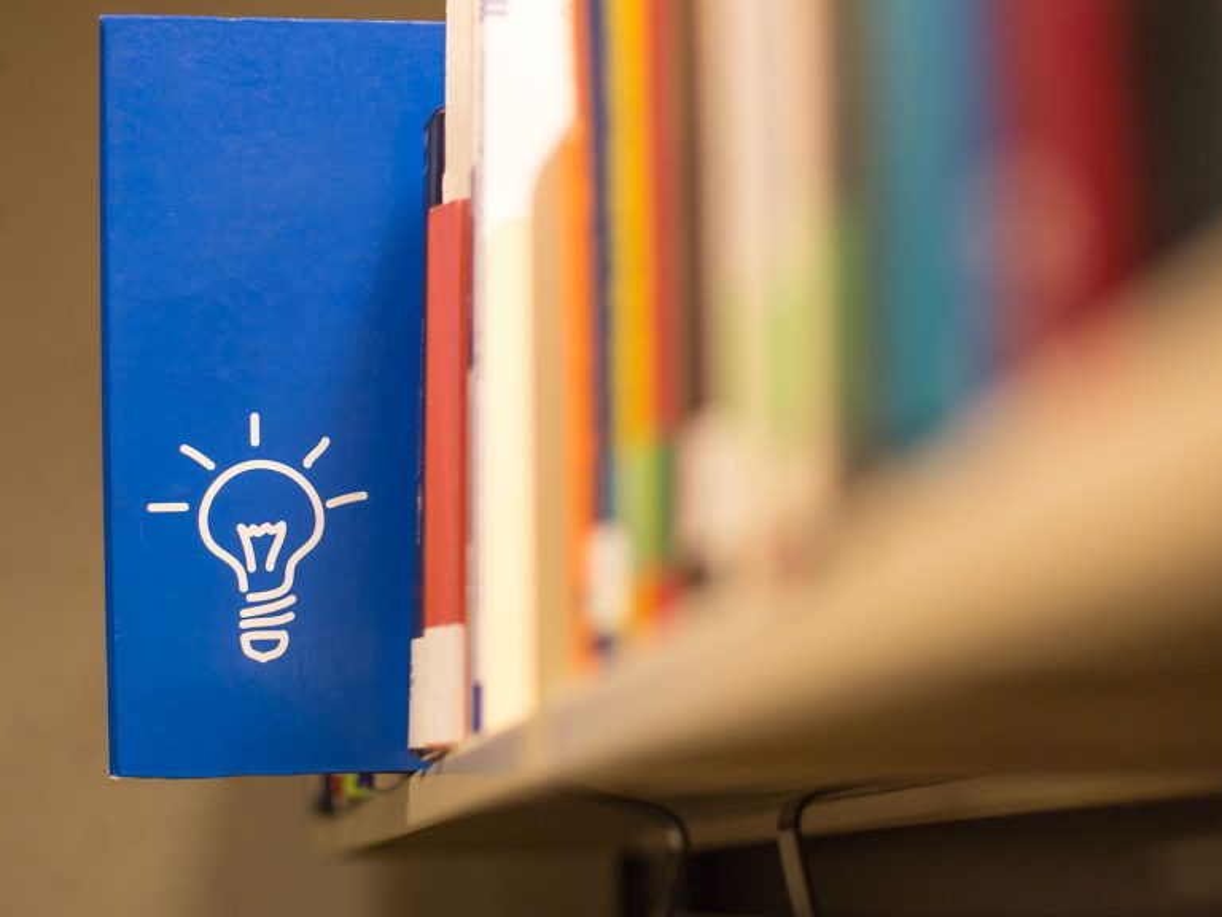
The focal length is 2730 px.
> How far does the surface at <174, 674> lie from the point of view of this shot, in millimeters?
Its depth is about 1081 millimeters.
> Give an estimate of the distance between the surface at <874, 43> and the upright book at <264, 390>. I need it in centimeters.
Estimated: 53.9 centimeters.
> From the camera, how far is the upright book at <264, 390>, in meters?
About 1.111 meters from the camera.
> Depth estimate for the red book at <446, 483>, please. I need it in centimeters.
Close to 98.3 centimeters.
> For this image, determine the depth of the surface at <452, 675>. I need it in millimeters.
It's roughly 959 millimeters from the lens.
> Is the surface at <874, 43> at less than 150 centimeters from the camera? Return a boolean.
True
